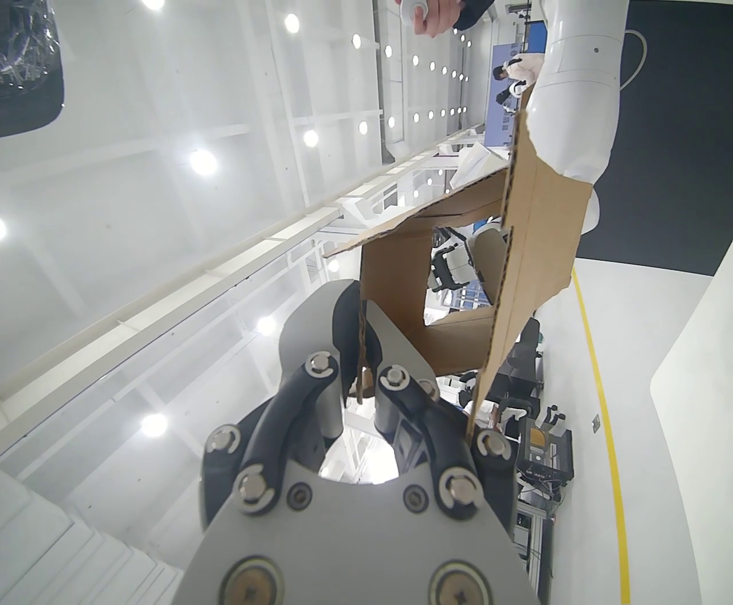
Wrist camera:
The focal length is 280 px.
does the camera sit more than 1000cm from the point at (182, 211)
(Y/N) N
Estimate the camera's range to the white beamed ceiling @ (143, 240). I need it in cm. 499cm
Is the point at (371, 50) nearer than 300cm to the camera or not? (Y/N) N
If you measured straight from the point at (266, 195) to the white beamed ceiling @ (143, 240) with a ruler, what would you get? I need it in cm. 295cm
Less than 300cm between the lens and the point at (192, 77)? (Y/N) N
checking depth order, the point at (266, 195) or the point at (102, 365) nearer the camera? the point at (102, 365)
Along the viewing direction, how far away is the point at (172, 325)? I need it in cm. 480cm
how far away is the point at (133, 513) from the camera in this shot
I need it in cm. 546cm
